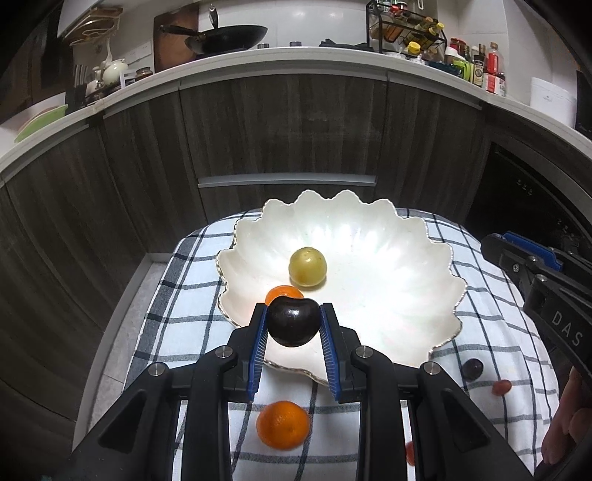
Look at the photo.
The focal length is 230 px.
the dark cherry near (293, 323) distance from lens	11 cm
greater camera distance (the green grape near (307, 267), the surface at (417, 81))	The surface at (417, 81)
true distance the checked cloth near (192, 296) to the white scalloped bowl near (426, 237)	33 cm
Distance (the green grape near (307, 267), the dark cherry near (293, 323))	16 cm
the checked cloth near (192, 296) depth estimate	28 cm
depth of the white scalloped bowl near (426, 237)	28 cm
